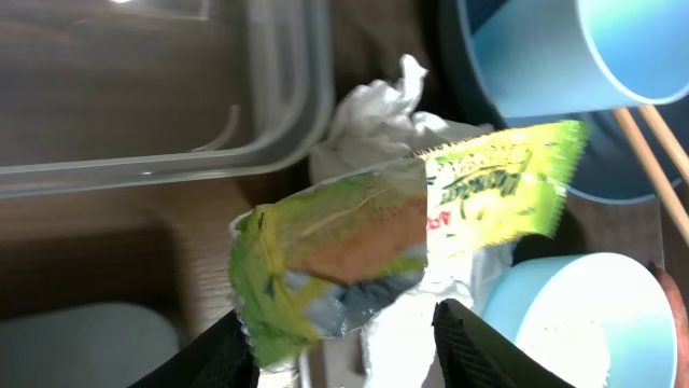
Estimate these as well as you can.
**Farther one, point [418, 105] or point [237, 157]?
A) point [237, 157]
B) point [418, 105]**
B) point [418, 105]

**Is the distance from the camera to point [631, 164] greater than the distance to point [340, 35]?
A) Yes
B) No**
A) Yes

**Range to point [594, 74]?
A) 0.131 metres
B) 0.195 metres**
A) 0.131 metres

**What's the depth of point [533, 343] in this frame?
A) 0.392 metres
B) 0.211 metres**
B) 0.211 metres

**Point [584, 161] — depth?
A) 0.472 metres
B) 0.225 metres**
B) 0.225 metres

